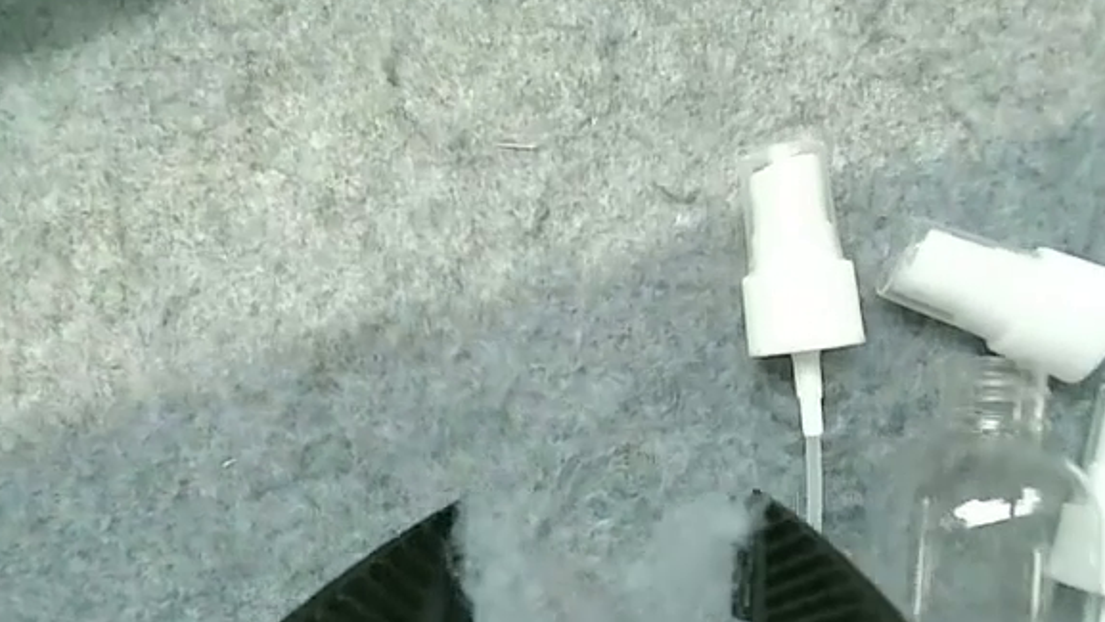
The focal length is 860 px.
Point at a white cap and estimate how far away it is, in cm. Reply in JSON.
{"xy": [1048, 309], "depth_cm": 16.5}
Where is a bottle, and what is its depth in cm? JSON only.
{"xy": [975, 496], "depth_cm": 16.0}
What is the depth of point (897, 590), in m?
0.188
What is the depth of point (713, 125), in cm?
18.8
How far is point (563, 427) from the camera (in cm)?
19.8
